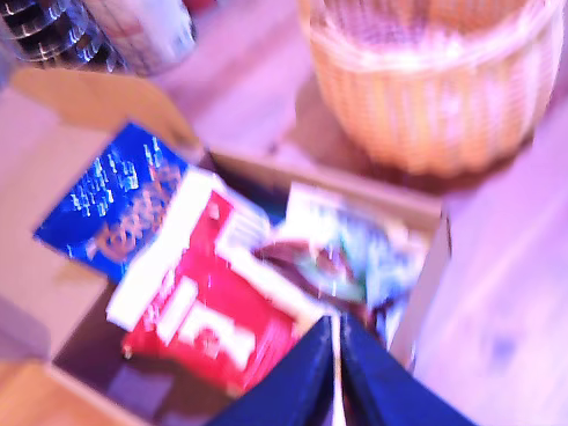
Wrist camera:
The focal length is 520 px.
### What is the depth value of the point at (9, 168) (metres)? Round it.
It's 0.49 m away.

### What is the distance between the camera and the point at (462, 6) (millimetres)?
479 mm.

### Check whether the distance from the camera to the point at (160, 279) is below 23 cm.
Nope

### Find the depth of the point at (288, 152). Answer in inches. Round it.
About 19 in.

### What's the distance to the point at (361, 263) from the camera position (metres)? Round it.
The camera is 0.34 m from the point at (361, 263).

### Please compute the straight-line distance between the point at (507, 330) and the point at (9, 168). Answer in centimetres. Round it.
The distance is about 43 cm.

